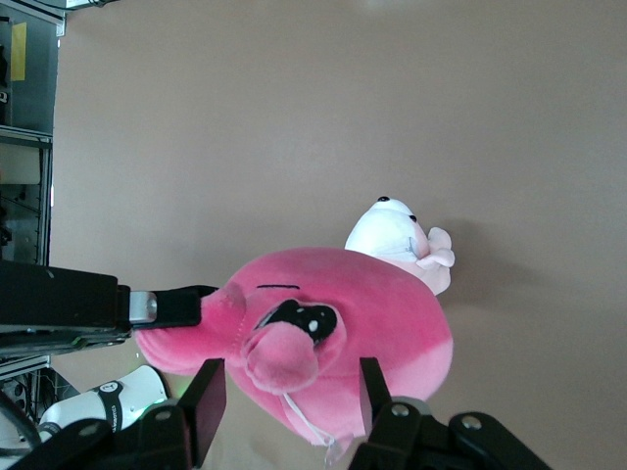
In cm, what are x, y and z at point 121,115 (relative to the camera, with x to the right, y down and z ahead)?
(-53.9, -33.8, 104.5)

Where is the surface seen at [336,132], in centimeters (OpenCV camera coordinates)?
(3.6, -18.1, 66.0)

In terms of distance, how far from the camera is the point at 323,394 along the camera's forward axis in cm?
21.6

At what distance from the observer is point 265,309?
0.223m

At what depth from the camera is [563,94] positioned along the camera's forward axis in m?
0.472

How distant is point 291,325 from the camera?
0.207 meters

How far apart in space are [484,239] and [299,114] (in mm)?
394

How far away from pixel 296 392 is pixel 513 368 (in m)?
0.431

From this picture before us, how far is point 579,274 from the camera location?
47.1 centimetres

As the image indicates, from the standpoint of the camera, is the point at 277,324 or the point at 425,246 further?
the point at 425,246

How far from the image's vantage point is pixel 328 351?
0.680 ft

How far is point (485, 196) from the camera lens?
1.736 ft

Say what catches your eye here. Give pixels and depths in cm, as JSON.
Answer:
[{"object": "toy", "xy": [382, 324], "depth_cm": 22.2}]

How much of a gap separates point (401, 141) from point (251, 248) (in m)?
0.371

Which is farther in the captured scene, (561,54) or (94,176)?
(94,176)

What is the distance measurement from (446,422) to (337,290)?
18.09 inches

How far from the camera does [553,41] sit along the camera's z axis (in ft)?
1.565
